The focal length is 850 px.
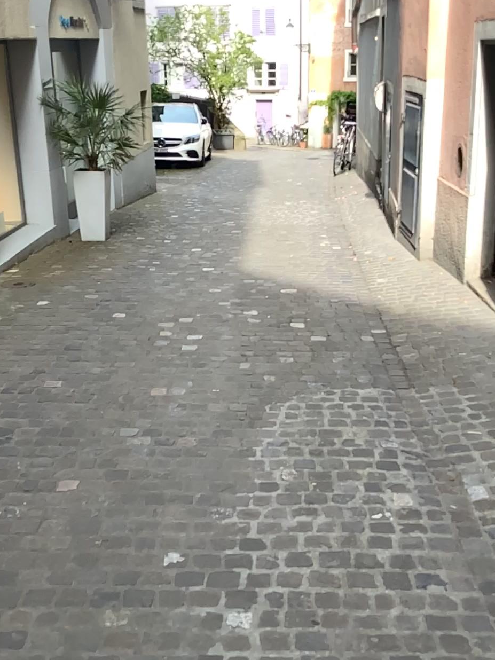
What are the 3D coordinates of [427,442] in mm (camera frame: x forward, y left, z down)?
(3668, -775, 482)

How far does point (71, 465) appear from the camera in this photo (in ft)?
11.4

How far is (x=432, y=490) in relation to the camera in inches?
128

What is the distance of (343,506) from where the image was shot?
124 inches

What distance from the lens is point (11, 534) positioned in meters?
2.95

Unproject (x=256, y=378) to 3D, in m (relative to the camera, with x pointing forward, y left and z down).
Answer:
(4.48, -0.04, 0.25)

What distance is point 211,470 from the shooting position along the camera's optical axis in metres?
3.45

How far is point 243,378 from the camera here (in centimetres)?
448

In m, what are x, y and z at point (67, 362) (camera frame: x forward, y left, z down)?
(4.69, 0.99, 0.18)

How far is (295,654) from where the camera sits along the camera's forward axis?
2.36 meters

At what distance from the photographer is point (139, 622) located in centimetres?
249

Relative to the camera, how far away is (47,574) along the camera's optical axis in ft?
8.91
